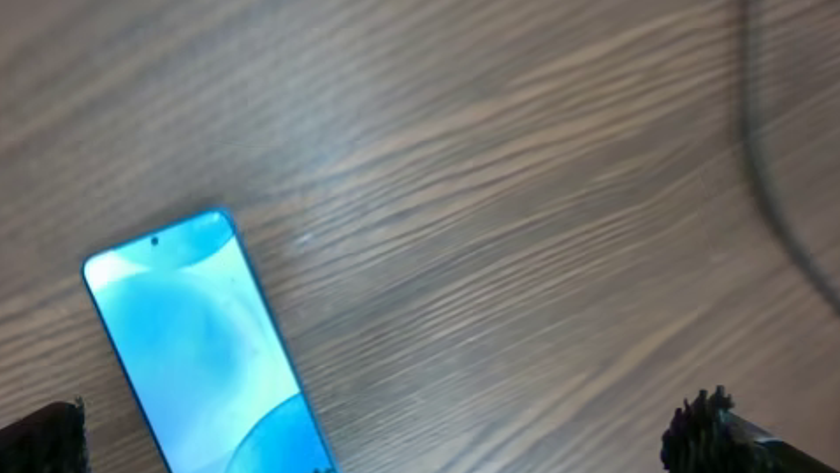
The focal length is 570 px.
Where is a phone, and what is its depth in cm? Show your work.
Pixel: (174, 287)
Opposite edges: (141, 408), (283, 348)
Size in pixels = sqrt((283 - 141)^2 + (408 - 348)^2) = 154 px
True size ≈ 7.2 cm
Depth = focal length * true size / size in pixels = 570 * 7.2 / 154 = 26.6 cm
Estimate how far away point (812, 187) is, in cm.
34.1
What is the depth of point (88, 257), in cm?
27.3
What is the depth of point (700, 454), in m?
0.086
